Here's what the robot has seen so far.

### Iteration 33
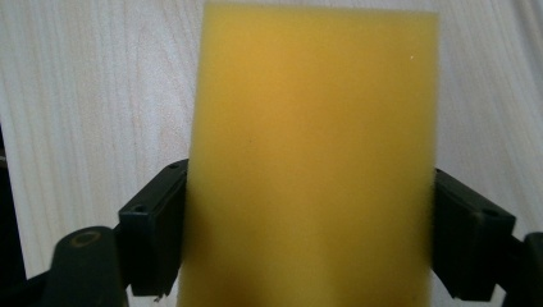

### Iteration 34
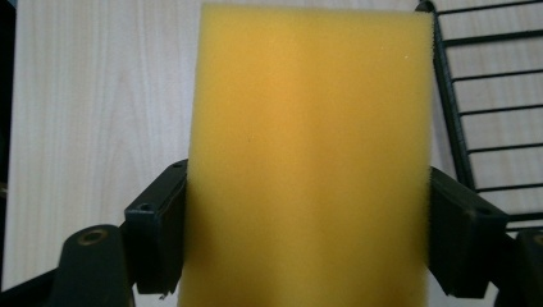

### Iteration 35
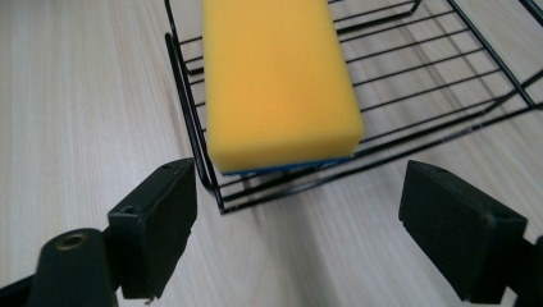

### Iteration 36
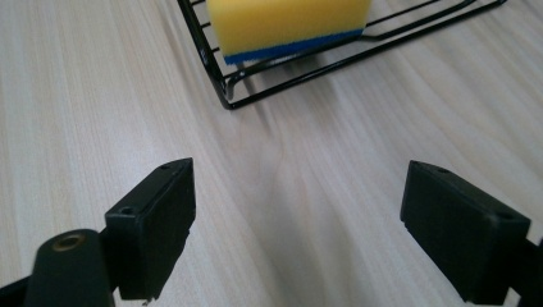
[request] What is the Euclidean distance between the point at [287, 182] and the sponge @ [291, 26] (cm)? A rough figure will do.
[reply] 8
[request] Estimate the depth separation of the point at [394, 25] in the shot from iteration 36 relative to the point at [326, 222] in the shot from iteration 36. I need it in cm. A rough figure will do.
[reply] 4
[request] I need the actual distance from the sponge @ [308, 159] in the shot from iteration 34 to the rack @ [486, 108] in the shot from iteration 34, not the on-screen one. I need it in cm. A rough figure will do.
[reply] 15
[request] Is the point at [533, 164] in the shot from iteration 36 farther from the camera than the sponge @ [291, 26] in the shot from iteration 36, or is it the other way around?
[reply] point at [533, 164] in the shot from iteration 36
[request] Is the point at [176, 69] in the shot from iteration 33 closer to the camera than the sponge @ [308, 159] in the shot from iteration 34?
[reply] no
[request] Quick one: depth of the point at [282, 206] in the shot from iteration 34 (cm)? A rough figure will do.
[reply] 7
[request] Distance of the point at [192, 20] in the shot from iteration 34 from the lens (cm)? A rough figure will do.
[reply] 18
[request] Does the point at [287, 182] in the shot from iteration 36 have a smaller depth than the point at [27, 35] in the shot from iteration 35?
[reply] yes
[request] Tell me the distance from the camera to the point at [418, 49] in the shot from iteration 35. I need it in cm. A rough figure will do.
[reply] 23
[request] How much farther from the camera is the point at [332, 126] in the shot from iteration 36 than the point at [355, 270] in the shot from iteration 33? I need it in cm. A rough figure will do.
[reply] 9
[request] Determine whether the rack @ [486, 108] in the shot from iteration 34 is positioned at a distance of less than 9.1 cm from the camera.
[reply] no
